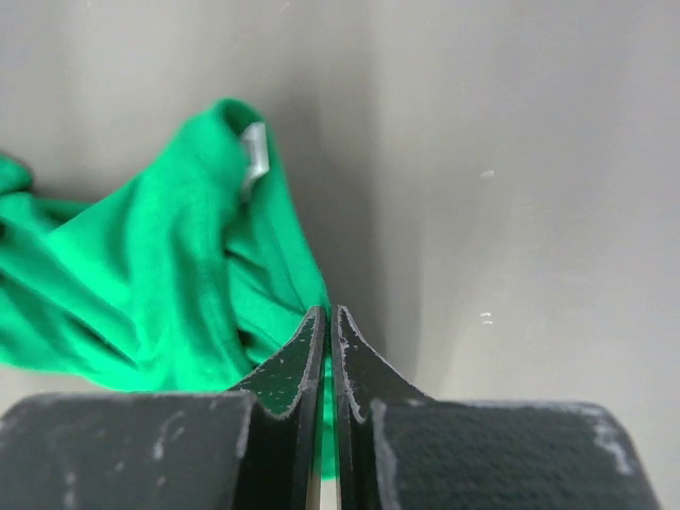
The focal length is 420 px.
**From the viewpoint of this shot, is point (428, 146) under 0.2 m away?**
no

**Tell me if the green t-shirt at pixel (159, 276) is beyond 0.1 m from the camera.**
yes

**Distance, the white label at pixel (253, 143) to the green t-shirt at pixel (159, 276)? Roughly is fine. Answer in a sentence.**
It's about 0.11 m.

**Estimate the true distance between point (428, 146) and point (441, 315). Roughly is fine. Tell me briefly.**
Just about 0.10 m.

